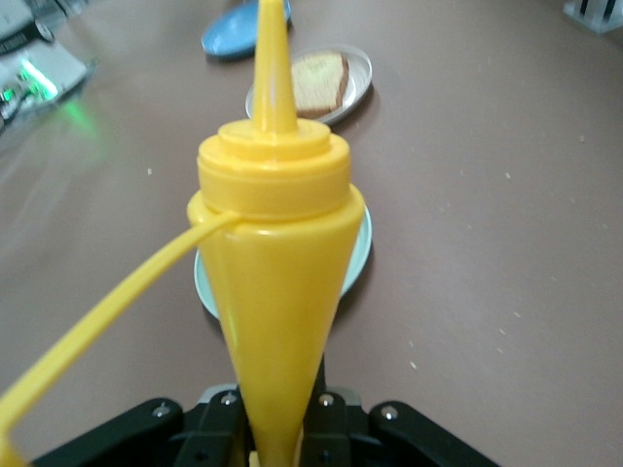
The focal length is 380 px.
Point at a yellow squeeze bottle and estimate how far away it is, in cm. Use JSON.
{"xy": [274, 167], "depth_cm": 7.8}
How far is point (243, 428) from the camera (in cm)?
11.0
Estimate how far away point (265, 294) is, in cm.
8.7
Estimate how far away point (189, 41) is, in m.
0.880
